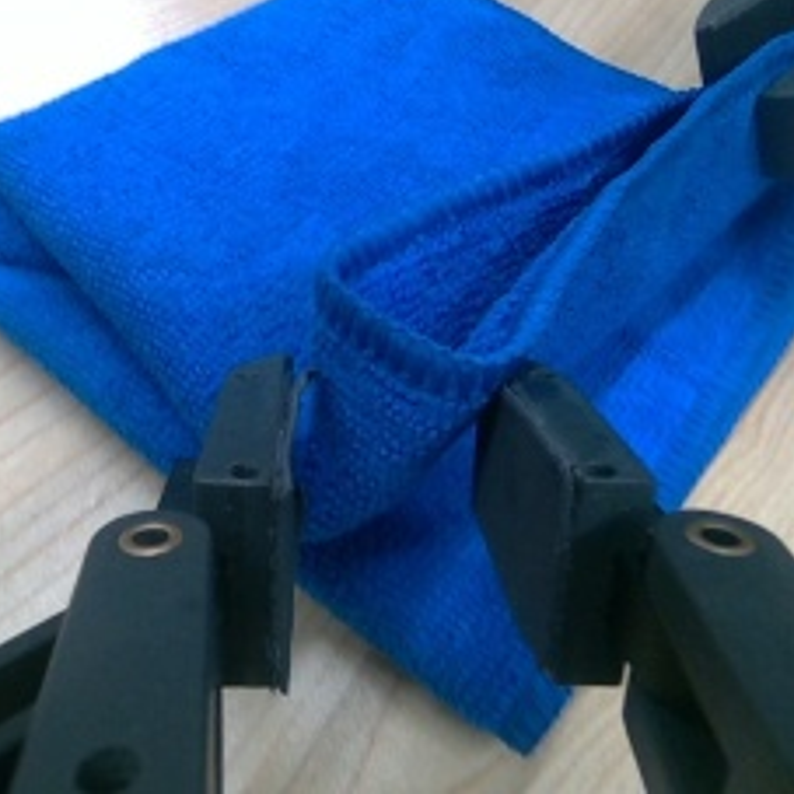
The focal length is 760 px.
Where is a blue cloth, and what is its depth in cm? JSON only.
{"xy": [365, 190], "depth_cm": 15.3}
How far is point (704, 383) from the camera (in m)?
0.153
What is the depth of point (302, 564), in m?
0.108
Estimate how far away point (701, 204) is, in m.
0.143
